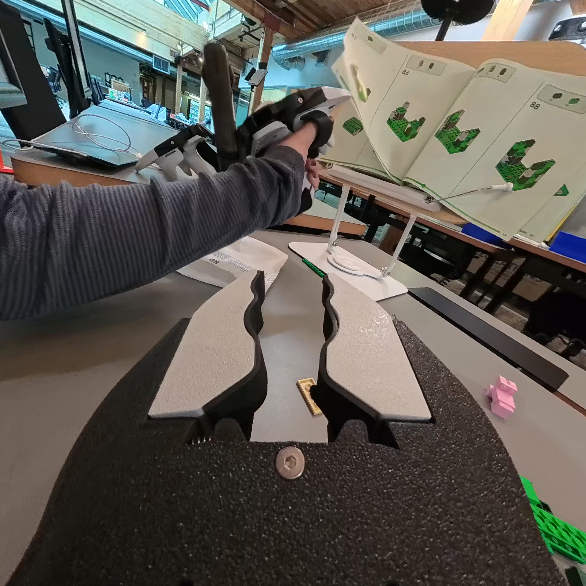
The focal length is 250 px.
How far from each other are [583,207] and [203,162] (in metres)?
3.88

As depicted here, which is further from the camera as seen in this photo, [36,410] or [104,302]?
[104,302]

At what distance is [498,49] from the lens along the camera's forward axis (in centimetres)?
33.5

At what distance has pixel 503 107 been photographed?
0.32 meters

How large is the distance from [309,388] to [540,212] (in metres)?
0.36

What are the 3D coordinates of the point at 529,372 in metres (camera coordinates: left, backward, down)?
(-0.342, -0.355, 0.115)

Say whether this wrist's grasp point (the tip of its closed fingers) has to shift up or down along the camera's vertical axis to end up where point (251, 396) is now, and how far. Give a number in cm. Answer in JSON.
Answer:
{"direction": "down", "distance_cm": 4.0}

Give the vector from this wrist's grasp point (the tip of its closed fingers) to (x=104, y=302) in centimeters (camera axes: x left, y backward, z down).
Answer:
(17.7, -8.7, 1.9)

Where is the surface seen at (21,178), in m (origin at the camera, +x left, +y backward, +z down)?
(0.384, -0.348, -0.162)

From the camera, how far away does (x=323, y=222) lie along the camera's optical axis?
0.66 m

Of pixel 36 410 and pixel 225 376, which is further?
pixel 36 410

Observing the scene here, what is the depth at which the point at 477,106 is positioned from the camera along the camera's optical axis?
1.079 ft

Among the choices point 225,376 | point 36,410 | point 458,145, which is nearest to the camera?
point 225,376

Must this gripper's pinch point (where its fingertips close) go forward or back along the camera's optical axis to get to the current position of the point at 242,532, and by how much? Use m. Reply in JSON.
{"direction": "back", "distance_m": 0.102}

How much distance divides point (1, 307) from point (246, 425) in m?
0.18

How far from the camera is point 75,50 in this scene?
0.87 metres

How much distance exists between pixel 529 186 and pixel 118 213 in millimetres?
453

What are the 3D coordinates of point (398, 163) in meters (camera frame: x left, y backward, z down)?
(-0.166, -0.388, -0.204)

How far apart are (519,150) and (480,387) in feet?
0.99

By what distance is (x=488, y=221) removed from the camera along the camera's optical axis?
1.079ft

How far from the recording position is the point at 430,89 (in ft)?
1.20

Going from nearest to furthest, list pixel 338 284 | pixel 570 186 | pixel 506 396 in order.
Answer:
pixel 338 284, pixel 506 396, pixel 570 186

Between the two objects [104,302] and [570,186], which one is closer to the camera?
[104,302]

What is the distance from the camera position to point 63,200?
0.17 m

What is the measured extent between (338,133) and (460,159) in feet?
0.70

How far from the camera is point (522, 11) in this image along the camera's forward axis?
193.4 cm

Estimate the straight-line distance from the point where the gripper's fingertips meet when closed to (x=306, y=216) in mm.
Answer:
507
